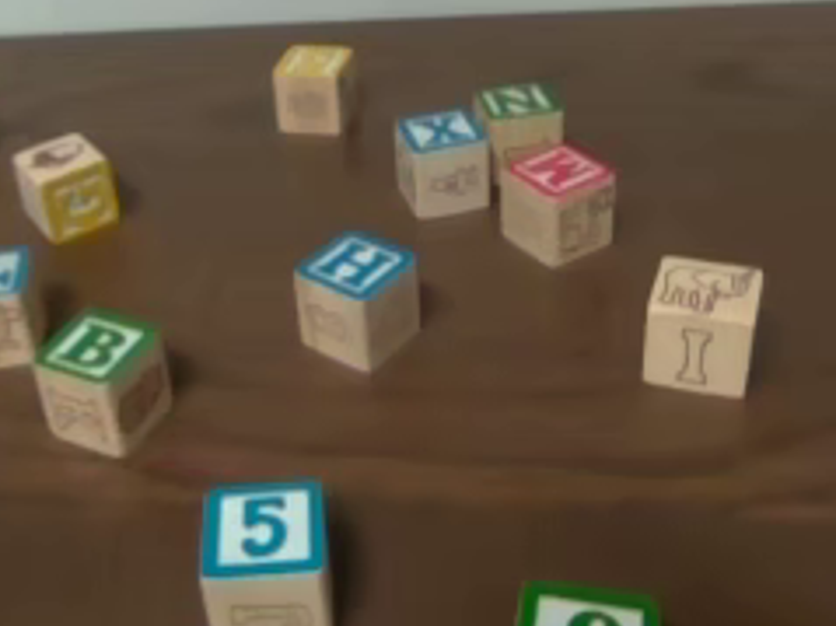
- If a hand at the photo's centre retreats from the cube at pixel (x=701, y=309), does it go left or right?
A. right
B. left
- B. left
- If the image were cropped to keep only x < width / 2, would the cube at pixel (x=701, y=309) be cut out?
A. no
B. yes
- B. yes
